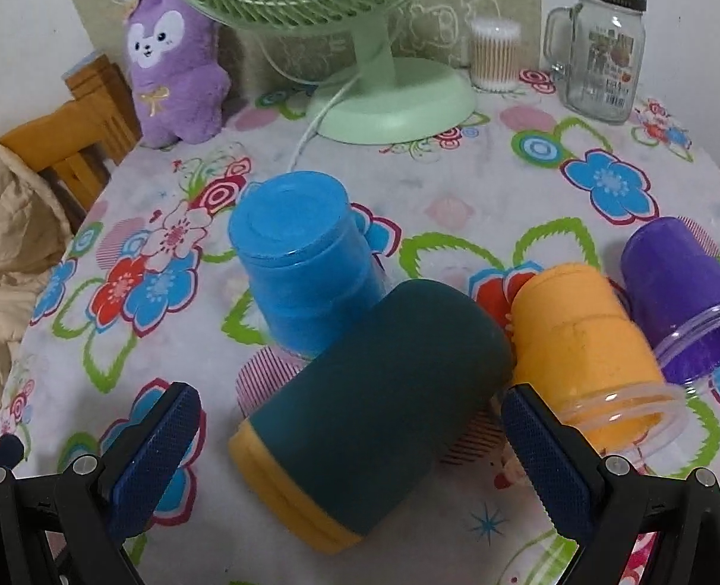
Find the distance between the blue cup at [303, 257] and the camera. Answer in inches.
Approx. 5in

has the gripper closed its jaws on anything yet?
no, the jaws are still wide open and it isn't gripping anything.

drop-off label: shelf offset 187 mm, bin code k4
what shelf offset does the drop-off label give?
187 mm

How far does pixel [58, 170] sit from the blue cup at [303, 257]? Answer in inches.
Approx. 26in

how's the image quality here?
a bit soft and grainy, but clear enough

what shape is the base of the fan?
it's round, like a flat disc.

